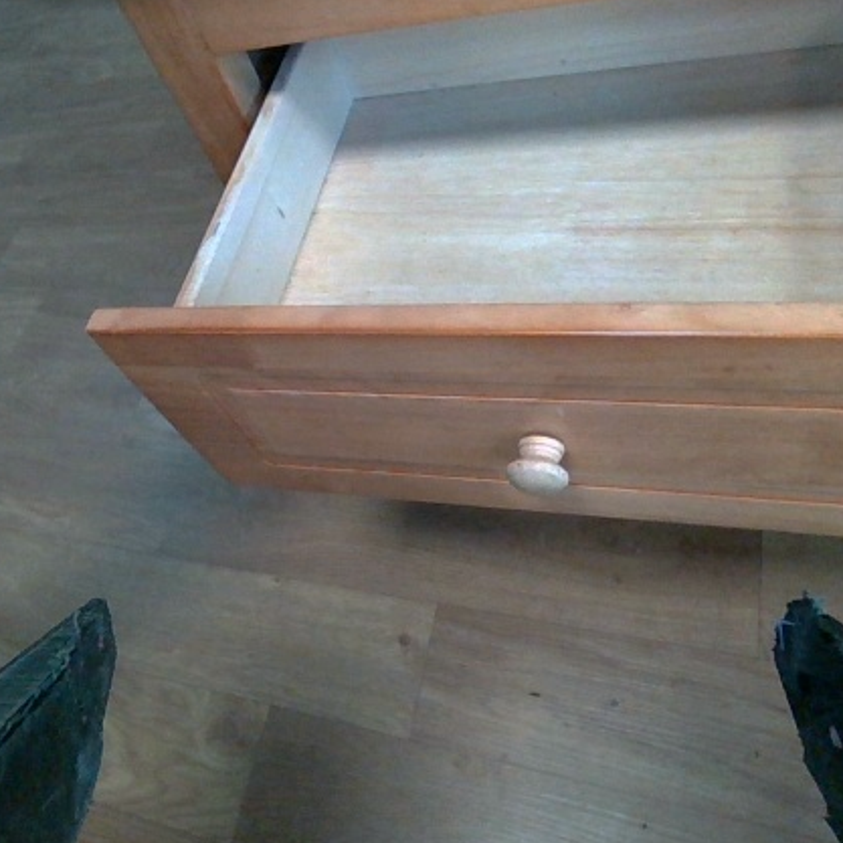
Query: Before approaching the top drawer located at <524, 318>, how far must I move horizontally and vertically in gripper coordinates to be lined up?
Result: 4.5 cm to the right and 2.9 cm down
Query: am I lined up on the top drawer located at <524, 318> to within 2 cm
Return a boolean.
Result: False
